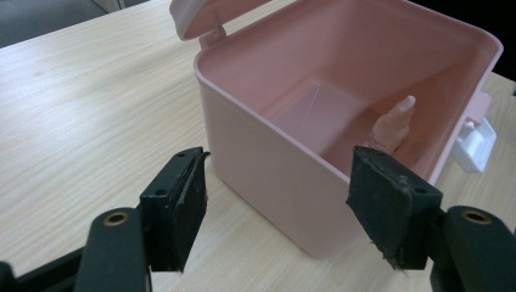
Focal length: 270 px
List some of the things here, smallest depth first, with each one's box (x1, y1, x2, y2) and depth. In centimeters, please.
small clear bottle: [365, 95, 416, 155], 25.0 cm
pink plastic box: [170, 0, 503, 257], 32.1 cm

